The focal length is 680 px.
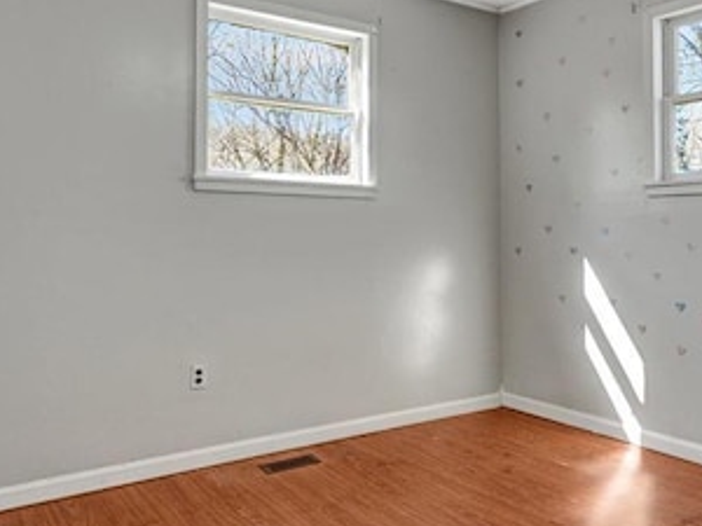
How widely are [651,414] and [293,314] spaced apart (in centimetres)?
194

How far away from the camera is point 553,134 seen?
3971mm

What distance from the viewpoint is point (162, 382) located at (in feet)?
10.6

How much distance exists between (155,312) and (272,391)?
75 centimetres

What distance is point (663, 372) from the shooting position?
342 cm

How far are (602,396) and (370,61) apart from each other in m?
2.27

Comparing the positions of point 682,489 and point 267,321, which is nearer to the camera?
point 682,489

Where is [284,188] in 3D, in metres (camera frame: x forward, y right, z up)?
(3.49, -0.33, 0.39)

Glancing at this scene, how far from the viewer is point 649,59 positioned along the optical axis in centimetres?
341

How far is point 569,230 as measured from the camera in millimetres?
3899

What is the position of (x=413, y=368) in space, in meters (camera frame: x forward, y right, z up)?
(4.03, 0.38, -0.62)

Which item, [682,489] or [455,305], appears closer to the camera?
[682,489]

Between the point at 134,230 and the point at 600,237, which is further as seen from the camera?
the point at 600,237

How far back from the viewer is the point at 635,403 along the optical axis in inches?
141

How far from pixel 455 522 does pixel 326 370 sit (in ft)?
4.02

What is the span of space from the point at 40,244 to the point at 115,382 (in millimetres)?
686

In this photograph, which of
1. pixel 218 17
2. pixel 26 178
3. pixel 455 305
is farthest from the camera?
pixel 455 305

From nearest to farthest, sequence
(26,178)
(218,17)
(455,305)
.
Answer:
(26,178) → (218,17) → (455,305)

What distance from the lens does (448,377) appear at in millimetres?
4185

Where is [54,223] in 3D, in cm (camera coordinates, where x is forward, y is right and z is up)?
(294, -124, 17)

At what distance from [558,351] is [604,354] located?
0.34 meters

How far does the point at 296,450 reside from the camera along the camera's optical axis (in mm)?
3568

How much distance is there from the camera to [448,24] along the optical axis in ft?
13.5
